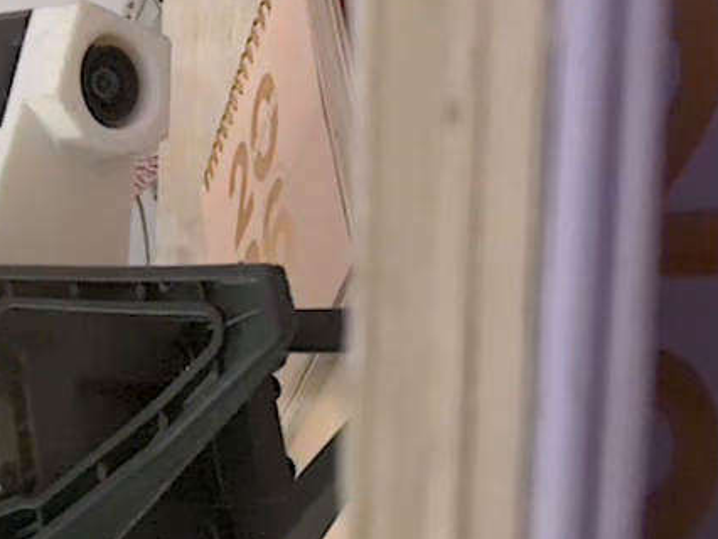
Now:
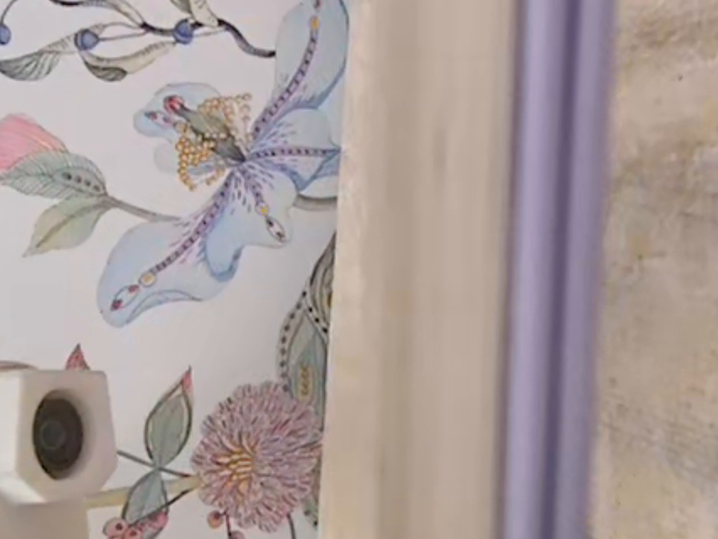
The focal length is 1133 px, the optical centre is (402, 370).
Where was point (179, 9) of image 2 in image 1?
out of view
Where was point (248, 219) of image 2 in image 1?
out of view
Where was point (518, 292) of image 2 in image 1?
moved
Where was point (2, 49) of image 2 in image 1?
out of view
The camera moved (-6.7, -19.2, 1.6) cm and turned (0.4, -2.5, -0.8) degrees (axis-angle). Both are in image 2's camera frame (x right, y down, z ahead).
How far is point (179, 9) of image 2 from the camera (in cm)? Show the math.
Match in image 1: out of view, so can't triangulate
Depth by eye ≈ 67.3 cm
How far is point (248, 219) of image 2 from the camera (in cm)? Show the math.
Match in image 1: out of view, so can't triangulate
Depth by eye ≈ 70.4 cm
